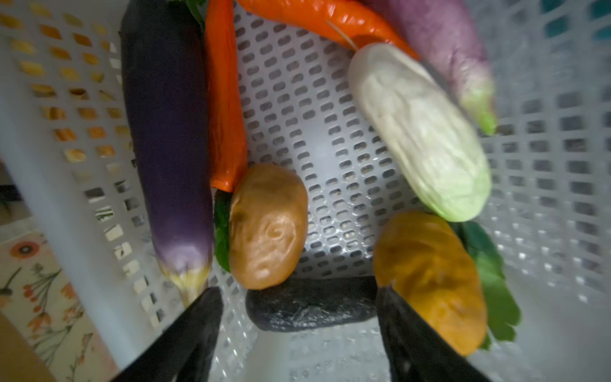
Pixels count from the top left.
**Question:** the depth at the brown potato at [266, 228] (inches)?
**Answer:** The brown potato at [266, 228] sits about 5.7 in away.

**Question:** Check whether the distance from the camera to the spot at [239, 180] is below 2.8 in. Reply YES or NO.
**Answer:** NO

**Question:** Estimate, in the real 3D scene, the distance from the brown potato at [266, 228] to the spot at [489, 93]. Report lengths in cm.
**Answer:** Around 15.1 cm, point to point.

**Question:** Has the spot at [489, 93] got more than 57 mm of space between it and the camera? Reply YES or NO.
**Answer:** YES

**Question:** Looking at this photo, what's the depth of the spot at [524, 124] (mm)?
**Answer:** Estimated at 120 mm.

